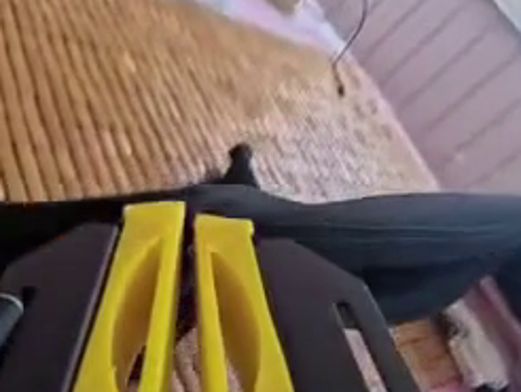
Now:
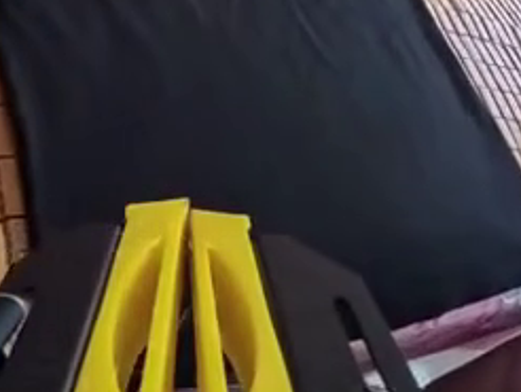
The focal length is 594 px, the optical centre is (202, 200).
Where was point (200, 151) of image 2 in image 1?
out of view
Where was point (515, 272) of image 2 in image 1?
out of view
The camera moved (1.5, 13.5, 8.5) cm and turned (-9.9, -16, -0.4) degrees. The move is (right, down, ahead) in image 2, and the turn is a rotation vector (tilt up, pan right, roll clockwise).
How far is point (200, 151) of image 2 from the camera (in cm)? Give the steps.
In image 1: out of view, so can't triangulate
Depth by eye ≈ 37.4 cm
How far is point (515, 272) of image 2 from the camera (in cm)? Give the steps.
In image 1: out of view, so can't triangulate
Depth by eye ≈ 47.3 cm
